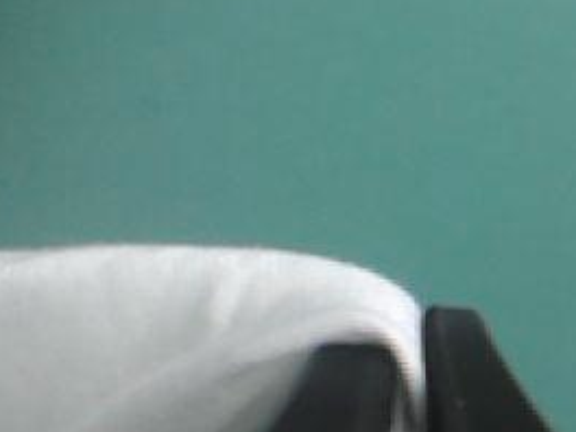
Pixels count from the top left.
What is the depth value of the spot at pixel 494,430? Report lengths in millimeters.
92 millimeters or so.
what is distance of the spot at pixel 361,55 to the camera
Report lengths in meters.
About 0.478 meters from the camera.
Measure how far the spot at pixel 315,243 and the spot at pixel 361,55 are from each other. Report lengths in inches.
Roughly 3.8 inches.
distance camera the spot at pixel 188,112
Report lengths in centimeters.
About 44.3 centimeters from the camera.
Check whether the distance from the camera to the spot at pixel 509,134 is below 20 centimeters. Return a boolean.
false
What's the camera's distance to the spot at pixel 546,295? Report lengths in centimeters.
The spot at pixel 546,295 sits about 44.9 centimeters away.
